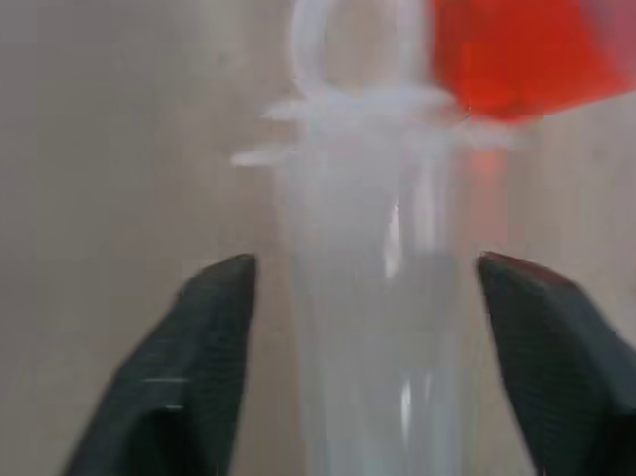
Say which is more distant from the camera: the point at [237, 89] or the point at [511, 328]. the point at [237, 89]
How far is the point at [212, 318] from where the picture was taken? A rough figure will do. 72 mm
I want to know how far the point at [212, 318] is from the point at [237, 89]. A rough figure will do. 68 mm
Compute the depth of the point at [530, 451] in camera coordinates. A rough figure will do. 77 mm
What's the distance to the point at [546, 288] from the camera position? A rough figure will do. 75 mm
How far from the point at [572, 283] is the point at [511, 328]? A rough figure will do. 14 mm
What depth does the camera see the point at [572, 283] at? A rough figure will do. 78 mm
